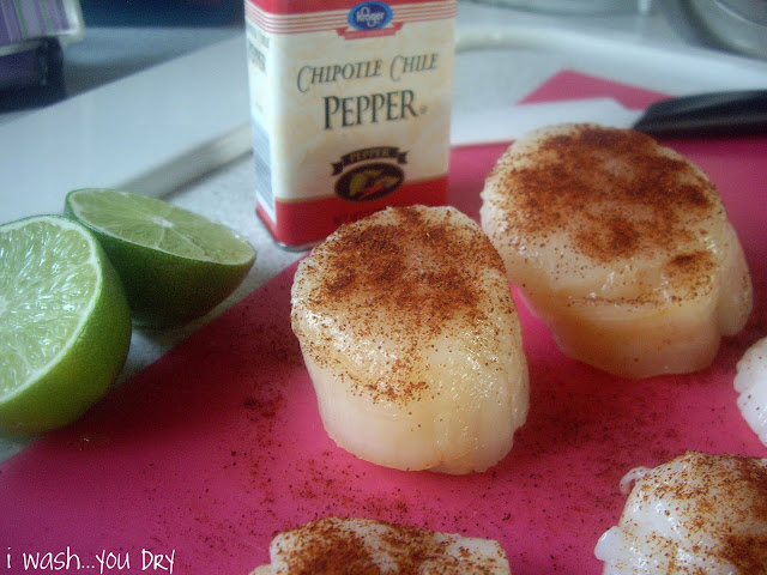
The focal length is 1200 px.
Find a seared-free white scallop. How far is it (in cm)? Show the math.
Position in the image: (617, 247)
Opposite edges: (509, 149), (718, 343)
Span in the image = √((718 - 509)² + (343 - 149)²) = 285 px
Actual span ≈ 6.3 cm
Depth = focal length · actual span / span in the image = 1200 · 6.3 / 285 = 26.5 cm
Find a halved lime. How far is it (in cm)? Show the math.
Position in the image: (163, 253)
Opposite edges: (67, 195), (230, 291)
Span in the image = √((230 - 67)² + (291 - 195)²) = 189 px
Actual span ≈ 4.1 cm
Depth = focal length · actual span / span in the image = 1200 · 4.1 / 189 = 26.0 cm
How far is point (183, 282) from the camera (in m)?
0.257
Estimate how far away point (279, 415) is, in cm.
25.4
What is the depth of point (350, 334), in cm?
23.7
